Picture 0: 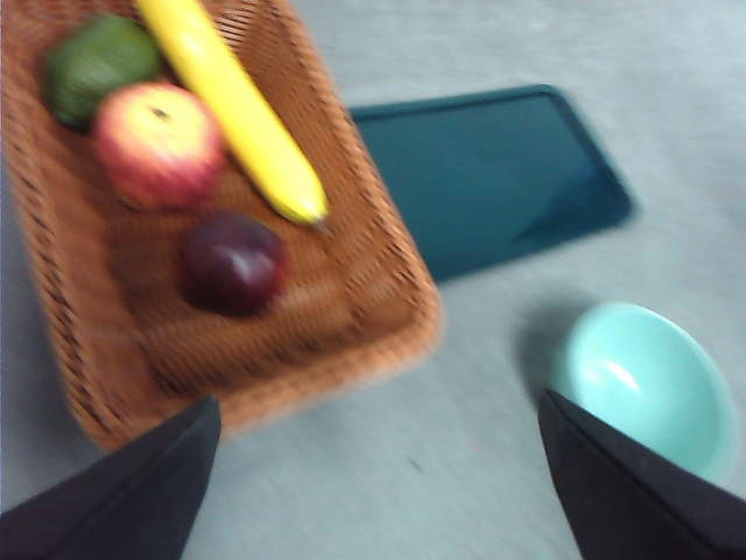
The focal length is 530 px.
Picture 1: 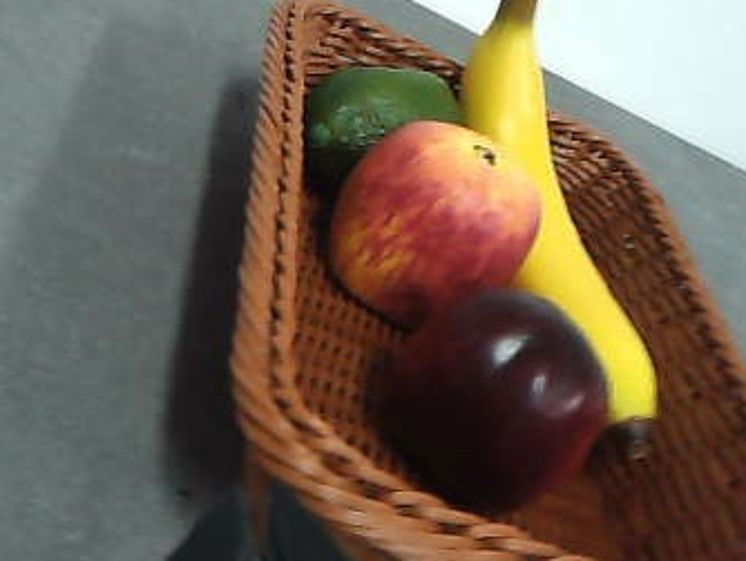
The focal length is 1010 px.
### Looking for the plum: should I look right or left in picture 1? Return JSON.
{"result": "right"}

